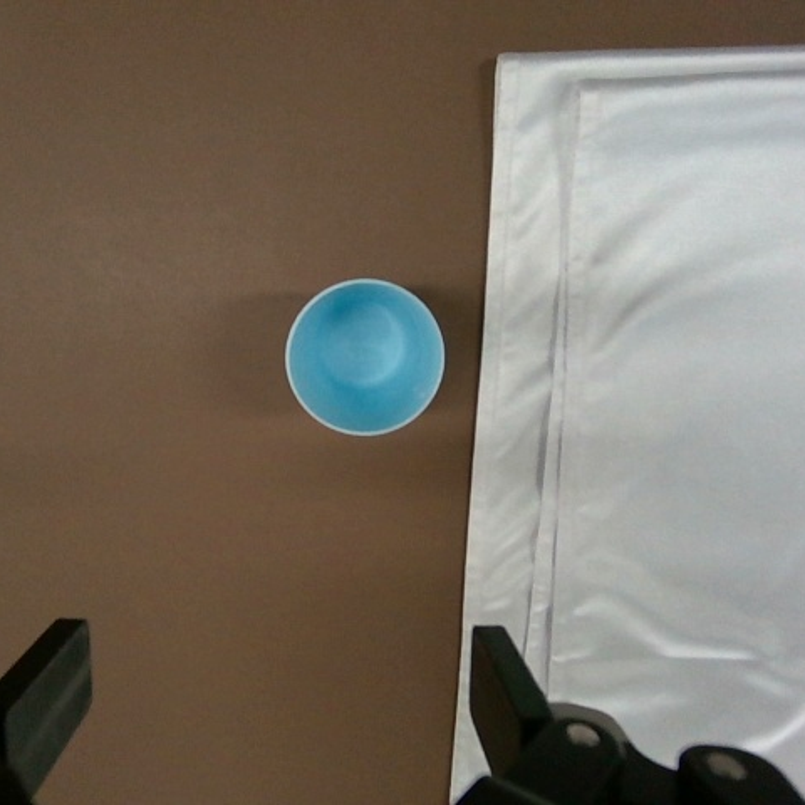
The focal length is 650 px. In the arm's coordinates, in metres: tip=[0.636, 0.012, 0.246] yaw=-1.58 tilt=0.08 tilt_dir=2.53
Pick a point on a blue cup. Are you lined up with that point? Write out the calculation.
Blue cup: at (366, 356)
Spot straight below the gripper: (323, 448)
Offset right in the image ≈ 0.026 m
Offset up in the image ≈ 0.058 m
Image right, in the arm's axes = (cos(yaw), sin(yaw)) = (cos(-1.58), sin(-1.58)) = (-0.009, -1.000)
Image up, in the arm's axes = (-sin(yaw), cos(yaw)) = (1.000, -0.009)
Move = offset right * image right + offset up * image up = 0.026 * (-0.009, -1.000) + 0.058 * (1.000, -0.009) = (0.058, -0.027) m
New position = tip + move = (0.636, 0.012) + (0.058, -0.027) = (0.694, -0.015) m
Length of the move = sqrt(0.058^2 + (-0.027)^2) = 0.064 m
Lined up (within 0.02 m)? 0.064 >= 0.02, so no
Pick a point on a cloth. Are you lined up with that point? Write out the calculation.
Cloth: at (686, 420)
Spot straight below the gripper: (323, 448)
Offset right in the image ≈ 0.221 m
Offset up in the image ≈ 0.016 m
Image right, in the arm's axes = (cos(yaw), sin(yaw)) = (cos(-1.58), sin(-1.58)) = (-0.009, -1.000)
Image up, in the arm's axes = (-sin(yaw), cos(yaw)) = (1.000, -0.009)
Move = offset right * image right + offset up * image up = 0.221 * (-0.009, -1.000) + 0.016 * (1.000, -0.009) = (0.014, -0.221) m
New position = tip + move = (0.636, 0.012) + (0.014, -0.221) = (0.650, -0.209) m
Length of the move = sqrt(0.014^2 + (-0.221)^2) = 0.221 m
Lined up (within 0.02 m)? 0.221 >= 0.02, so no
